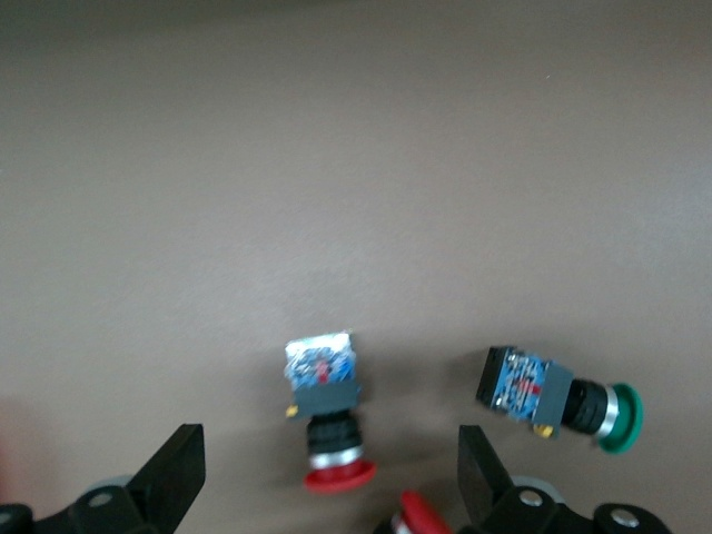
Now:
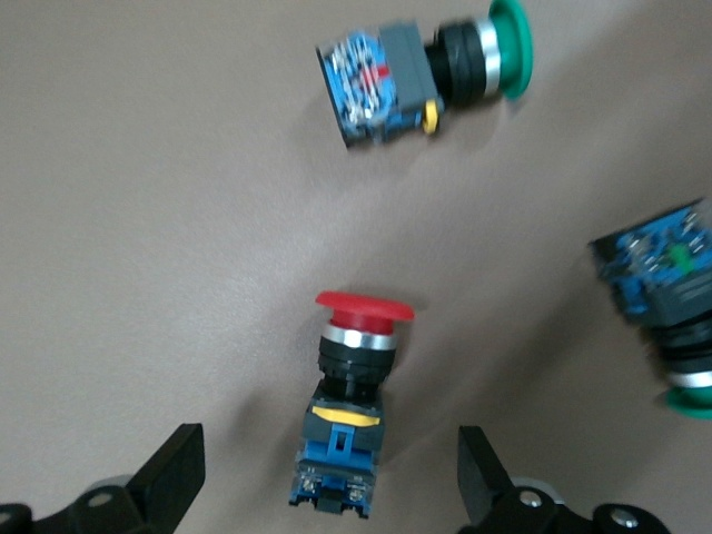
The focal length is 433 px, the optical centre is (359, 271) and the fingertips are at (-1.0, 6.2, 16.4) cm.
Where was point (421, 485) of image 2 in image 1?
out of view
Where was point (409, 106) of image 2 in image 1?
[537, 421]
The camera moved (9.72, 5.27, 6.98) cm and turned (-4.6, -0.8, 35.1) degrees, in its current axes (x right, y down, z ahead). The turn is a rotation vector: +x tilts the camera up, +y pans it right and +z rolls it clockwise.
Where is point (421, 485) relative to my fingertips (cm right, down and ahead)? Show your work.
Same point in image 1: out of view, so can't triangulate
Depth by eye ≈ 18.0 cm
Right of the camera = (x − centre x) × depth / focal length = (421 − 359) × 18.0 / 433 = 2.6 cm
Down from the camera = (y − centre y) × depth / focal length = (485 − 271) × 18.0 / 433 = 8.9 cm
From the fingertips = (right, down, depth) − fingertips = (2.6, 8.9, 18.0) − (-1.0, 6.2, 16.4) = (3.6, 2.7, 1.6) cm
Would the fingertips close on that exact spot? no
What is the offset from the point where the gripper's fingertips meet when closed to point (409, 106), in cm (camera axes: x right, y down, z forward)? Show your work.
Same point in image 1: (537, 421)
Lens distortion: small
With the camera's turn undone = (537, 421) rotated by (4.6, 0.8, -35.1) degrees = (585, 257)
Parallax in x = 585 − 409 = 176 px
Pixels from centre = 585 − 359 = 226 px
Depth = (focal length × move right − pixels from centre × move ahead) / parallax = (433 × 9.72 − 226 × 6.98) / 176 = (4208.76 − 1577.48) / 176 = 2631.28 / 176 = 15.0 cm
Right of the camera = (x − centre x) × depth / focal length = (409 − 359) × 15.0 / 433 = 1.7 cm
Down from the camera = (y − centre y) × depth / focal length = (106 − 271) × 15.0 / 433 = -5.7 cm
From the fingertips = (right, down, depth) − fingertips = (1.7, -5.7, 15.0) − (-1.0, 6.2, 16.4) = (2.7, -11.9, -1.4) cm
Would the fingertips close on that exact spot? no
